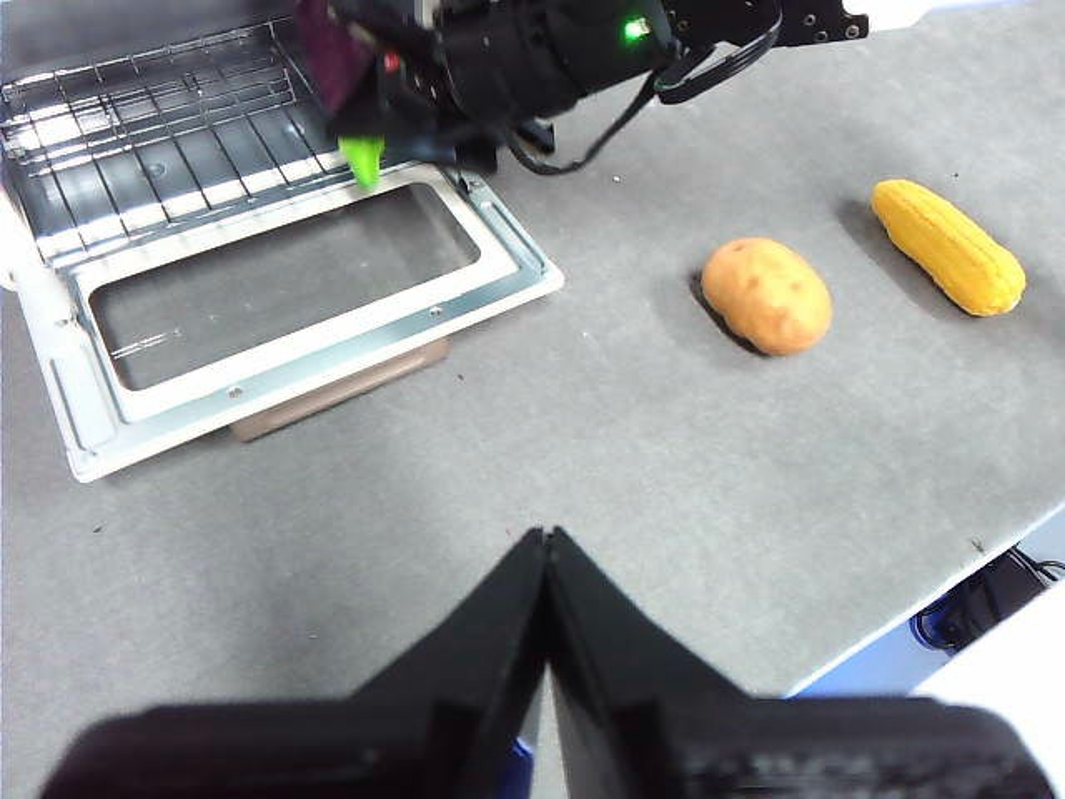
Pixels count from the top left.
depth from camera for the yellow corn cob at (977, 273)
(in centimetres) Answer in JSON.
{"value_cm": 52.6}

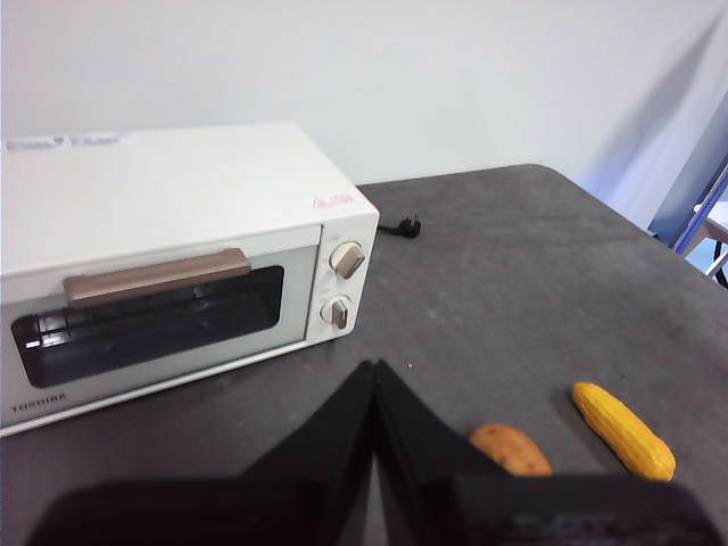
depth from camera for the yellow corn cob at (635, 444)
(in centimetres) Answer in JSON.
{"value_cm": 55.7}

